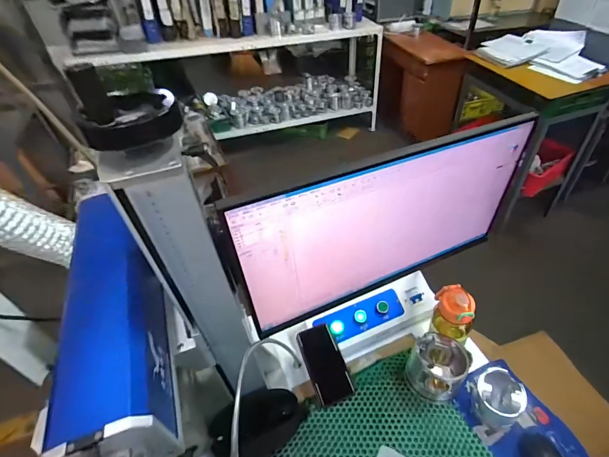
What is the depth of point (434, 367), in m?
0.671
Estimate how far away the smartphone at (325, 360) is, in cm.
74.5
